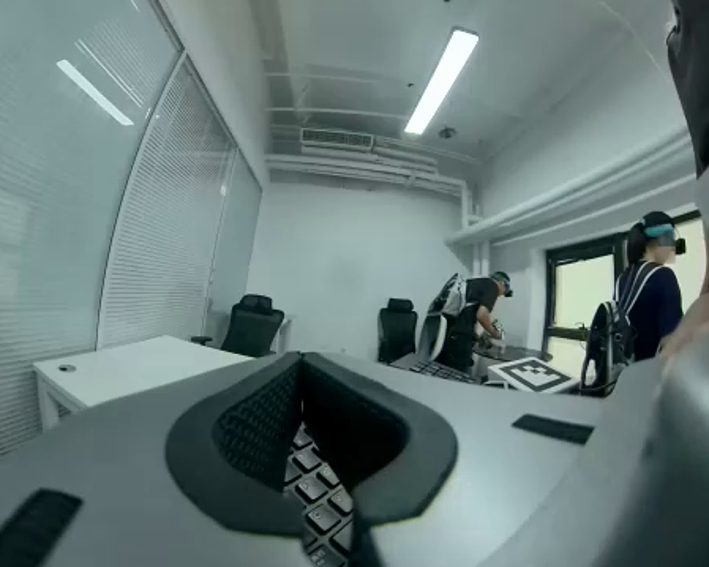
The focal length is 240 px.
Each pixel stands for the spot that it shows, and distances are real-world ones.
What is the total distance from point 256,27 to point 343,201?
2.272 metres

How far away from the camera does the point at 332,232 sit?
303.9cm

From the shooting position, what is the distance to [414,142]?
2800 mm

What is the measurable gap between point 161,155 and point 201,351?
41.67 inches

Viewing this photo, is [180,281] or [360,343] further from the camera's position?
[360,343]

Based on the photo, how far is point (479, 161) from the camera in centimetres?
298.1

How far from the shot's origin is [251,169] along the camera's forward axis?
215.8 cm

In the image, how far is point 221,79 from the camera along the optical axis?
3.647 ft

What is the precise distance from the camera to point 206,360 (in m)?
0.952

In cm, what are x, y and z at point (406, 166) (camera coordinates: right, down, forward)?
(70.9, -144.1, 282.2)

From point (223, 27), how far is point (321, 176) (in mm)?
2183

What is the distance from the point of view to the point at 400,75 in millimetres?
1872

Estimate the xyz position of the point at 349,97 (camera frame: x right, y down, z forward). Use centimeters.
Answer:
(4.5, -206.9, 220.1)

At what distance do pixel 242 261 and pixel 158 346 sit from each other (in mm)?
1635

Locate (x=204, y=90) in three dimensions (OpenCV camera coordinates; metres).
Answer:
(-0.911, -1.227, 1.003)

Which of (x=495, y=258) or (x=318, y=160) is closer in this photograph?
(x=318, y=160)

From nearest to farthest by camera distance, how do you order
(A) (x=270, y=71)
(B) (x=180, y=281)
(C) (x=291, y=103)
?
(B) (x=180, y=281)
(A) (x=270, y=71)
(C) (x=291, y=103)

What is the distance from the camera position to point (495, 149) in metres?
2.744

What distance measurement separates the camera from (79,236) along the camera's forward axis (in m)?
0.490

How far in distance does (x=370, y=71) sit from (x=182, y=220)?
2.263 m

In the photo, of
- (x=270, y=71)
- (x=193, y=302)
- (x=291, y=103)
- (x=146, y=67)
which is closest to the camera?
(x=146, y=67)

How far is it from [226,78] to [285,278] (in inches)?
88.89
